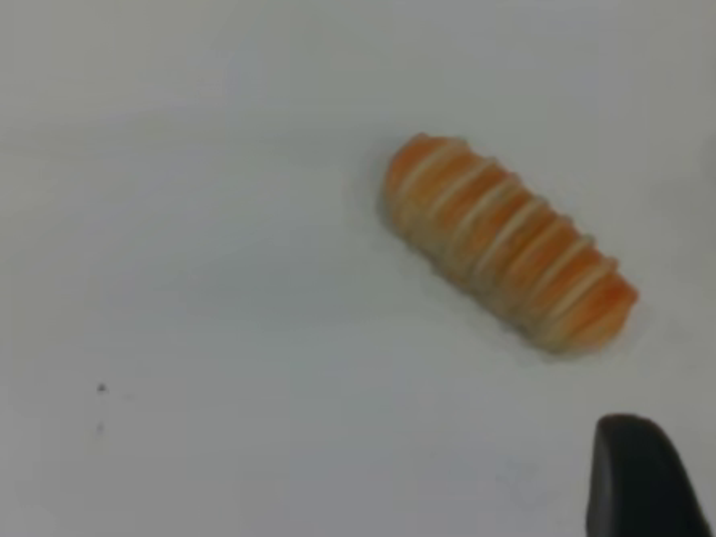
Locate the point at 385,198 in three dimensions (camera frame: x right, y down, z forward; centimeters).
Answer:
(1.5, -3.7, 52.2)

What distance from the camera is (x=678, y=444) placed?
0.487 metres

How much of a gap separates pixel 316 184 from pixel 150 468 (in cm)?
17.4

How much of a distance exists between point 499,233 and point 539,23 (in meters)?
0.177

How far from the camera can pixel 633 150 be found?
56.2 cm

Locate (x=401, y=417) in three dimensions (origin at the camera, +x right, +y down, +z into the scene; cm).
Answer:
(2.1, 7.3, 48.4)

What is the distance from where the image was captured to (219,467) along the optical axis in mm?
468

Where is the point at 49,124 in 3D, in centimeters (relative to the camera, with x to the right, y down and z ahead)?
(-16.6, -7.8, 54.4)

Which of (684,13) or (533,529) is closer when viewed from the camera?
(533,529)

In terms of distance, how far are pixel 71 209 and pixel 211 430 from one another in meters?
0.141

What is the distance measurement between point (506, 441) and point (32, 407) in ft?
0.742

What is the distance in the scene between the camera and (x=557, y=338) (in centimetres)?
48.0

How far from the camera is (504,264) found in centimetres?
48.5

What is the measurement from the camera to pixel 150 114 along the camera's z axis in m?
0.551

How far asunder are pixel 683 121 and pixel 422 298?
19.8 cm

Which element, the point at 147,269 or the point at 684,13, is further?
the point at 684,13

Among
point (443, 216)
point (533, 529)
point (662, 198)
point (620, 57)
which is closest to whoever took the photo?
point (533, 529)

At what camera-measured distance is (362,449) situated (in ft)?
1.561

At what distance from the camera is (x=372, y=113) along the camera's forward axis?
1.844ft

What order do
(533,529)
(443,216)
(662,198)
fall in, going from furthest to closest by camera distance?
(662,198) > (443,216) > (533,529)

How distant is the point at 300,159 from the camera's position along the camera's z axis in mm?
545

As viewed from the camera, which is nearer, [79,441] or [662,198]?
[79,441]

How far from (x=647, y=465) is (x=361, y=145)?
0.454 m
